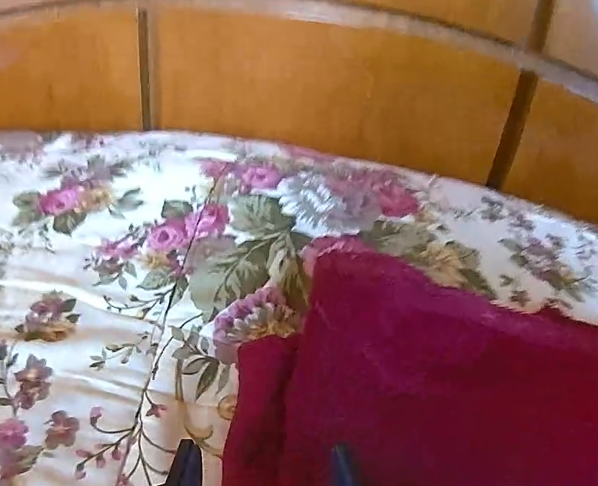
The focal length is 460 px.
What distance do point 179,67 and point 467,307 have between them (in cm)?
38.9

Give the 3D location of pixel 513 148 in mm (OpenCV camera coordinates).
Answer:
(229, -111, 451)

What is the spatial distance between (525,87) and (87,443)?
0.476m

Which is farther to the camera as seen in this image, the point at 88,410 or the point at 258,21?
the point at 258,21

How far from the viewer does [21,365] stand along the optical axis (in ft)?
0.626

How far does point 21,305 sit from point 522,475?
26.9cm

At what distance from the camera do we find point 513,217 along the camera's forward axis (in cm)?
36.0

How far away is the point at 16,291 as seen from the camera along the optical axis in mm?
232

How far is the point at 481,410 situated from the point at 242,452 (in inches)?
4.13

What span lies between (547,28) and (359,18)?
0.189 meters

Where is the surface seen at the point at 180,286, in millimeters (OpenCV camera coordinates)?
(-66, 23, 250)

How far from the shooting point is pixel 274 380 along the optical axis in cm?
18.3

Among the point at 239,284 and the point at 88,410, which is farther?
the point at 239,284

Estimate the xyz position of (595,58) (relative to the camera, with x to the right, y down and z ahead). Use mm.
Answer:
(304, -208, 375)

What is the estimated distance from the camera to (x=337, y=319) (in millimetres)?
200

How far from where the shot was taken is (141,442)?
6.62 inches

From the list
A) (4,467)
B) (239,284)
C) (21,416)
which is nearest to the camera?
(4,467)

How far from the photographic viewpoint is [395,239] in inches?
12.04

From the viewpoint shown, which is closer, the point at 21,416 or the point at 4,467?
the point at 4,467

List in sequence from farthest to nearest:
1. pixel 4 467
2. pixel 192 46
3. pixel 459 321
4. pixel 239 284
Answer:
pixel 192 46
pixel 239 284
pixel 459 321
pixel 4 467

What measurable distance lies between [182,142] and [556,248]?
33.8 centimetres

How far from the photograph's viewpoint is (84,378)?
0.631 feet

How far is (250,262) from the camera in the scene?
0.271 meters
